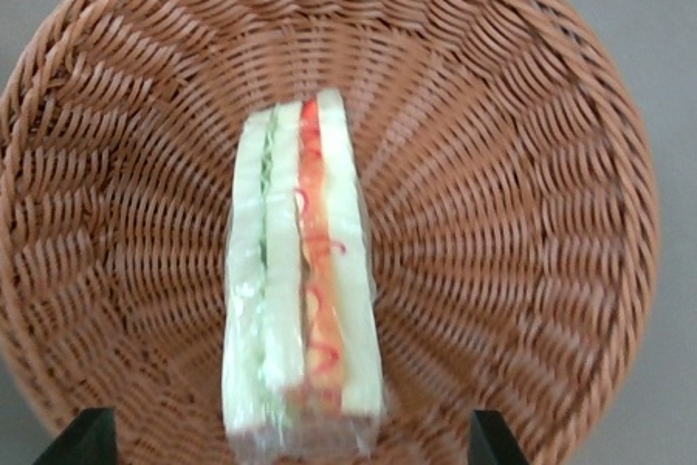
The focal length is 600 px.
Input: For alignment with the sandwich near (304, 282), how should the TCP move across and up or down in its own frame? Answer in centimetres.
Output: 0.1 cm to the left, 2.5 cm up
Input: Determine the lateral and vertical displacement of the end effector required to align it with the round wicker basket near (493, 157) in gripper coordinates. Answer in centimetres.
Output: 8.5 cm to the right, 6.4 cm up
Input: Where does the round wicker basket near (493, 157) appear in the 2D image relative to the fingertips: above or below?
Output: above
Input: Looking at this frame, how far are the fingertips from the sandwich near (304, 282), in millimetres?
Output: 56 mm
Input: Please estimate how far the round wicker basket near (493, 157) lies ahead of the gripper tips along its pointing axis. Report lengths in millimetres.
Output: 135 mm
